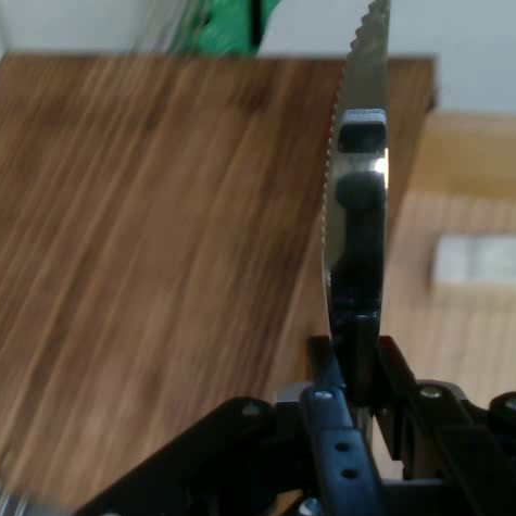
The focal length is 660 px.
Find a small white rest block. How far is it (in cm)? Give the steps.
Pixel: (498, 261)
Opposite edges: (506, 288), (507, 234)
Apparent span = √((507 − 506)² + (288 − 234)²) = 54 px
Real span ≈ 4.2 cm
Depth = focal length × real span ÷ apparent span = 660 × 4.2 ÷ 54 = 51.3 cm
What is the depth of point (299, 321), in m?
0.41
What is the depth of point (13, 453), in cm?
43.7
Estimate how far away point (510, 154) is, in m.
0.47
